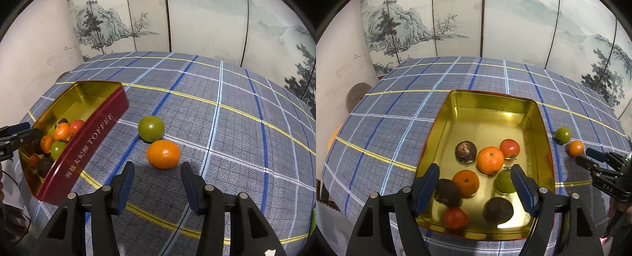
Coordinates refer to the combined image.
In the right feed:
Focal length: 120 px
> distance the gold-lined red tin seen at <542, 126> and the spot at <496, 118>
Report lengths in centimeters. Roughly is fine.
The gold-lined red tin seen at <542, 126> and the spot at <496, 118> are 10 centimeters apart.
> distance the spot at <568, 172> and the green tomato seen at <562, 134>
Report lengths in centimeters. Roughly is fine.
The spot at <568, 172> and the green tomato seen at <562, 134> are 8 centimeters apart.
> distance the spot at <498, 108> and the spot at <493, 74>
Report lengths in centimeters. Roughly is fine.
The spot at <498, 108> and the spot at <493, 74> are 20 centimeters apart.
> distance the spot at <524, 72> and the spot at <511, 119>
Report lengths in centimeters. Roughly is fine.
The spot at <524, 72> and the spot at <511, 119> are 30 centimeters apart.
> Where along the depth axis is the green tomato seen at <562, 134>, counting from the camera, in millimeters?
The range from the camera to the green tomato seen at <562, 134> is 196 millimeters.
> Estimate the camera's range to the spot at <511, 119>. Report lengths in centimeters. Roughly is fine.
The spot at <511, 119> is at a depth of 25 centimeters.
